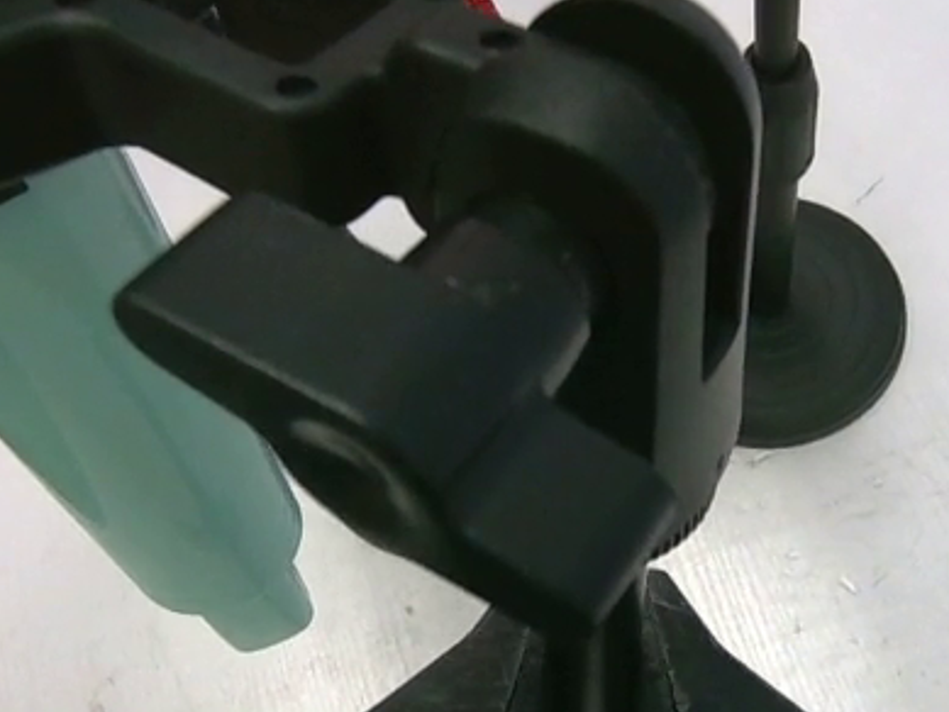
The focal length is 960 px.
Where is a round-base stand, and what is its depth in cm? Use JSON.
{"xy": [823, 359], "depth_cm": 37.3}
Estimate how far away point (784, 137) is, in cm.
27.4
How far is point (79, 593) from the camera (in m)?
0.396
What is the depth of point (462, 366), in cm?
6.6
